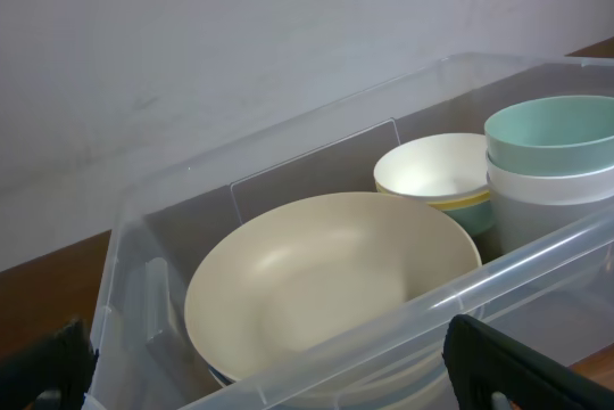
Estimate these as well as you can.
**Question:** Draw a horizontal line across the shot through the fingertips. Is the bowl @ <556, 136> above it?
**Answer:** Yes.

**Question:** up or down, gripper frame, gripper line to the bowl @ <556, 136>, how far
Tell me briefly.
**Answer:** Around 0.4 cm up, I think.

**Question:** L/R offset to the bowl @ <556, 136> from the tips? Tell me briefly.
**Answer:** Should be 19.8 cm to the right.

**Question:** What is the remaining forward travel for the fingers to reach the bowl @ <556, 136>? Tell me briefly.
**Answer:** 18.1 cm ahead.

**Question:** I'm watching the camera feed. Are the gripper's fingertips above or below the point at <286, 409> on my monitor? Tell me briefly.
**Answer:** In the image, the gripper's fingertips are above the point at <286, 409>.

